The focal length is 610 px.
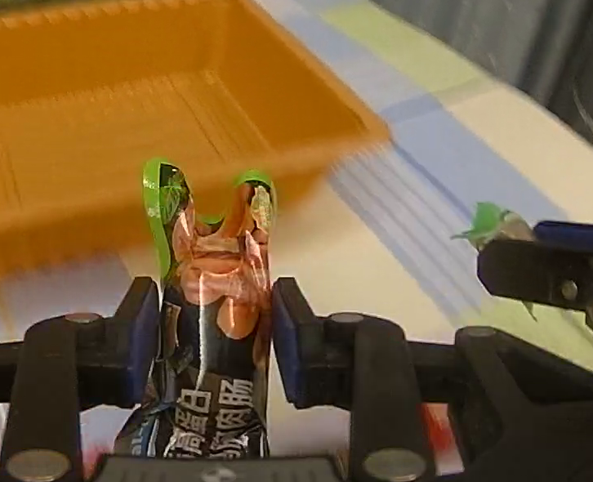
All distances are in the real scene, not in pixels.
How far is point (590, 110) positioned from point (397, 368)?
4.832ft

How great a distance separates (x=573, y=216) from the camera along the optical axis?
1.370ft

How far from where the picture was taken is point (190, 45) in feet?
1.437

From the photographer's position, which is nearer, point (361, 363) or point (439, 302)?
point (361, 363)

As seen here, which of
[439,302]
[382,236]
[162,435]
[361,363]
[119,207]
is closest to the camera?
[361,363]

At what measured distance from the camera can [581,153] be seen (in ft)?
1.561

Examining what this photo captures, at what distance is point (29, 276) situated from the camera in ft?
1.007

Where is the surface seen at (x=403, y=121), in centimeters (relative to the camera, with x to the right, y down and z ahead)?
(8.5, -9.2, 46.7)

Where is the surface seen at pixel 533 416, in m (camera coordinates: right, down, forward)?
(0.031, 0.024, 0.074)

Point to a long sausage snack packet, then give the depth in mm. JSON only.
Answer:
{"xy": [213, 280], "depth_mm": 141}

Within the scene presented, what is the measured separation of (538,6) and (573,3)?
0.206 metres

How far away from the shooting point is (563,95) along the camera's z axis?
4.784 ft

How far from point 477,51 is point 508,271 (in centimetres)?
117.5

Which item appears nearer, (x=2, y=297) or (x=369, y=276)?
(x=2, y=297)

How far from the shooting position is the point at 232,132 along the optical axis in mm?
420

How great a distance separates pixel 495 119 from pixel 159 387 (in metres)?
0.428

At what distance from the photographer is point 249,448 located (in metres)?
0.133

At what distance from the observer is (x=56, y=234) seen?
28.6 centimetres
